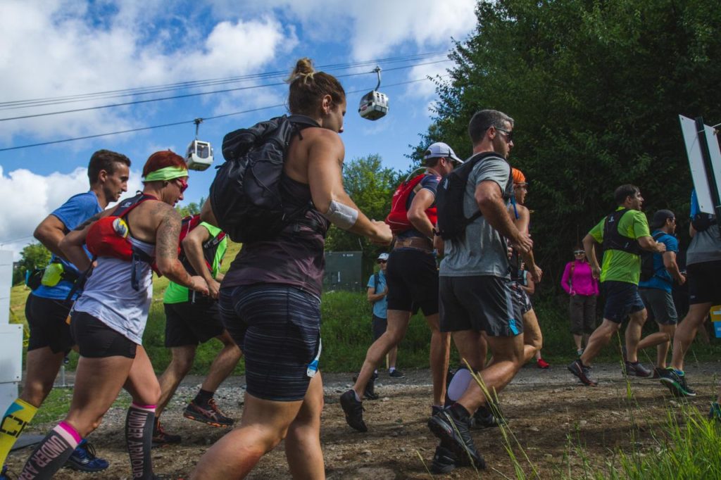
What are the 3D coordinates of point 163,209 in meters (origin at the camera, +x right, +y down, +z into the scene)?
(-1.14, -0.18, 3.33)

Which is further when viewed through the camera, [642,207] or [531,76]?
[531,76]

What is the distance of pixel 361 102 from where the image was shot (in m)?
15.0

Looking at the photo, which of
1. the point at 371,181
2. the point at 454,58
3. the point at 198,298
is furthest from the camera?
the point at 371,181

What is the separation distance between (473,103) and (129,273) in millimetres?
14195

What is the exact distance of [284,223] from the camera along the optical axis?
7.57 ft

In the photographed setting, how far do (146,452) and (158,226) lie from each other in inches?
49.8

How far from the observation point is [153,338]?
51.6ft

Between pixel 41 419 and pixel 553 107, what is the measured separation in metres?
12.1

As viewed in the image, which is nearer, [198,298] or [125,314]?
[125,314]

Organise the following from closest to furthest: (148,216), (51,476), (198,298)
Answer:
(51,476) < (148,216) < (198,298)

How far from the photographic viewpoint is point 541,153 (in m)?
12.9

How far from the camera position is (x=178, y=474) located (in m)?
3.65

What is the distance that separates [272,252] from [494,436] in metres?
2.59

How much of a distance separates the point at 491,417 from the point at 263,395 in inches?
107

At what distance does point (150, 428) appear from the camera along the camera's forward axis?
3.29 metres

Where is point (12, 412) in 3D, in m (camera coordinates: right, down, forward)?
(-2.19, 1.09, 3.63)

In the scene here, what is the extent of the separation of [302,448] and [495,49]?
16108 mm

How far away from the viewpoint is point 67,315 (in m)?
3.98

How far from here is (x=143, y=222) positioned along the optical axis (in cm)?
328

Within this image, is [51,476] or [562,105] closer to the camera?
[51,476]

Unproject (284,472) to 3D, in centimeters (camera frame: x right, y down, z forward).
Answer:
(-47, 143, 355)

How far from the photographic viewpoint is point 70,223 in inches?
164
